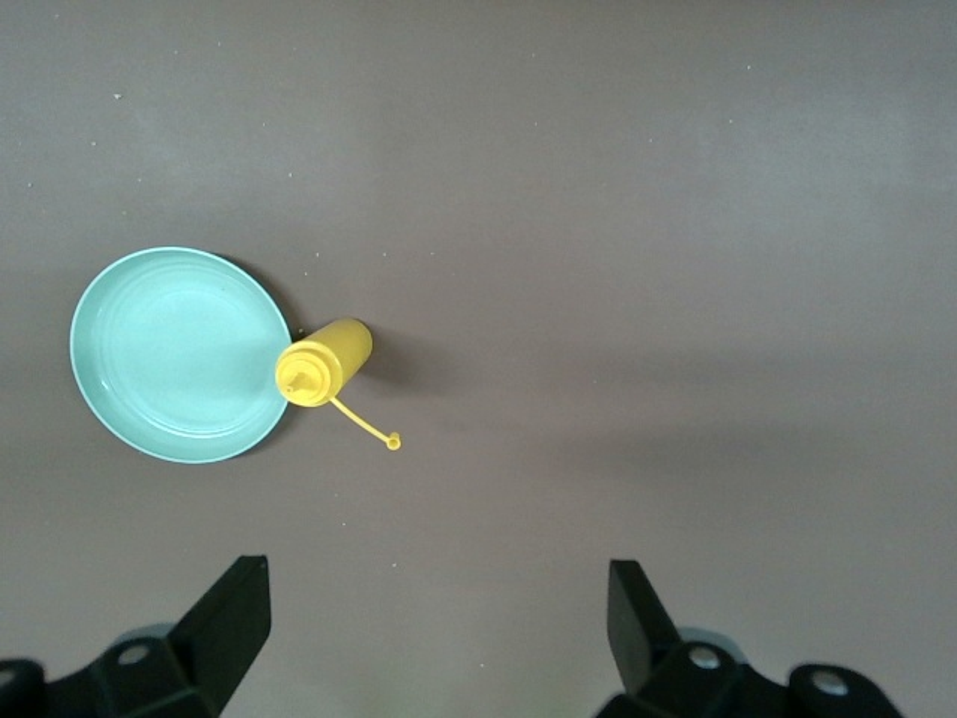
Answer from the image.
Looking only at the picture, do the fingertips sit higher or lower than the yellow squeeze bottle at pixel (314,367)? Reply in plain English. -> In the picture, the fingertips appear lower than the yellow squeeze bottle at pixel (314,367).
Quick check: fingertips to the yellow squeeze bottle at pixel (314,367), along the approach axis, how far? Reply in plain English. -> In the pointing direction, the distance still to close between the jaws and the yellow squeeze bottle at pixel (314,367) is 0.233 m.
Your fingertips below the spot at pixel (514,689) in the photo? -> No.
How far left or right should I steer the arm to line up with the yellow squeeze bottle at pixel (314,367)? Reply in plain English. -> The horizontal offset in the image from the tool tip to the yellow squeeze bottle at pixel (314,367) is 0.100 m to the left.
